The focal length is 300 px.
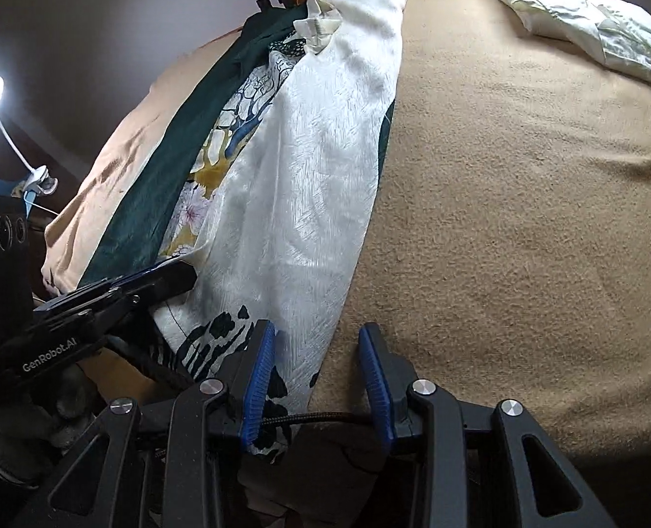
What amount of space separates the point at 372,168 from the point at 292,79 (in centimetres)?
10.1

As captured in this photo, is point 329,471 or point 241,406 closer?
point 241,406

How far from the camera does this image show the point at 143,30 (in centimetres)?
51.9

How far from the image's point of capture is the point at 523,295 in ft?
0.355

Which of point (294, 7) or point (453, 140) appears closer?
point (453, 140)

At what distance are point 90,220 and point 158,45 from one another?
0.615 meters

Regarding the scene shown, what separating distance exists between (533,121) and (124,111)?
1.204m

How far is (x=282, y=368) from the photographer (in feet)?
0.422

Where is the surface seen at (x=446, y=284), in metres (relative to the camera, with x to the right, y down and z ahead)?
(0.052, 0.009, 0.124)

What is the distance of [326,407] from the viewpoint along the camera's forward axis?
119mm

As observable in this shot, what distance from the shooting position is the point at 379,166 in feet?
0.513

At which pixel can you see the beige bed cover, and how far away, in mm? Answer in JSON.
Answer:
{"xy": [532, 219], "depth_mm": 120}

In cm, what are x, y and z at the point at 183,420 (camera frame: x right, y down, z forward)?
(-3.6, 4.0, 6.4)

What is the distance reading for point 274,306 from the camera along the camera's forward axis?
0.135 metres

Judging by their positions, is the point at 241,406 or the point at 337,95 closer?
the point at 241,406

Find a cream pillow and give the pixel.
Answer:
(591, 23)

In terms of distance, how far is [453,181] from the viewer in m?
0.144

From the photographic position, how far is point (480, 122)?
0.154 metres

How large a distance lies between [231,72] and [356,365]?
0.346 m
